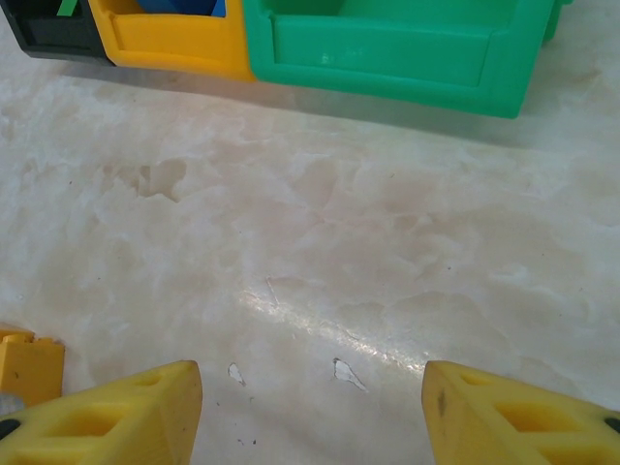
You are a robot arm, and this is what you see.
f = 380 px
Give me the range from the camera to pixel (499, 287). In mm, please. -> 142 mm
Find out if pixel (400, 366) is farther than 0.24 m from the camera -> no
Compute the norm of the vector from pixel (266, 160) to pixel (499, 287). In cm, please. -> 12.9 cm
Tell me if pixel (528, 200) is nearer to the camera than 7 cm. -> no
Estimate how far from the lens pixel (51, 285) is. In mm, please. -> 244 mm
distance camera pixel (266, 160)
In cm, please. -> 20.6 cm
